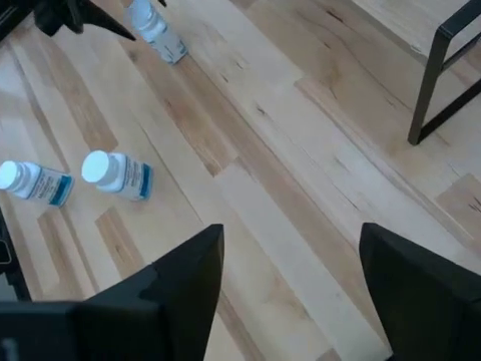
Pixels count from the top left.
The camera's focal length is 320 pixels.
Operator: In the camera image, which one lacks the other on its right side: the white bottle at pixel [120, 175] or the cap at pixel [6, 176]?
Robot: the white bottle
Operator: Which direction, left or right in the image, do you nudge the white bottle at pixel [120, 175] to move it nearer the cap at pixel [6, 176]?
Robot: left
